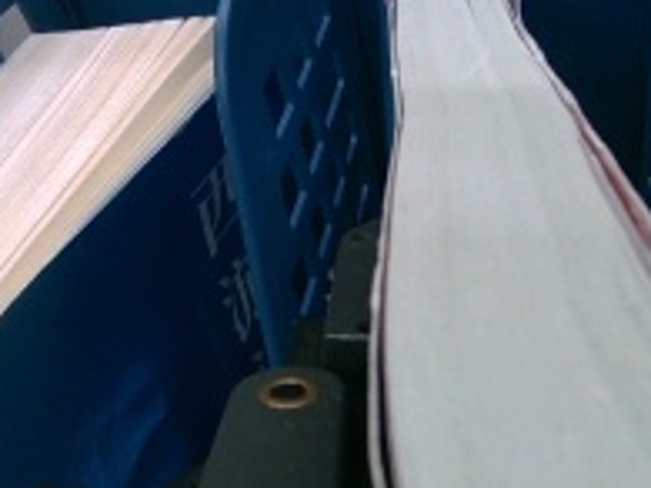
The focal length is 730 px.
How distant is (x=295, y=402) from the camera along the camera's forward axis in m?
0.070

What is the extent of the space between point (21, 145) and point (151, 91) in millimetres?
29

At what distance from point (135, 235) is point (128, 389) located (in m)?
0.034

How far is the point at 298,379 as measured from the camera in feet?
0.241

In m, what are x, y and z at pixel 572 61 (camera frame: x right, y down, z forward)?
(0.068, -0.050, 0.192)

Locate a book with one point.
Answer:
(565,382)

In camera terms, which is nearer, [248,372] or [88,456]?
[88,456]

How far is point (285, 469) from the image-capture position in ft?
0.201

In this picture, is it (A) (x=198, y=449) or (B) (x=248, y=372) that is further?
(B) (x=248, y=372)

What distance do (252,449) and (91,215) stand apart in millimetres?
83

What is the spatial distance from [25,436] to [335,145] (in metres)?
0.096

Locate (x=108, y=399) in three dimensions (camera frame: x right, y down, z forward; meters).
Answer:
(-0.043, 0.031, 0.151)

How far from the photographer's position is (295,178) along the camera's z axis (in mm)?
158

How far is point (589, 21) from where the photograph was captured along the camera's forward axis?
0.601 ft

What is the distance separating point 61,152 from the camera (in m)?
0.153

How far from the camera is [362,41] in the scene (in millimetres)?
199

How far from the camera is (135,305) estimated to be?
0.504 feet
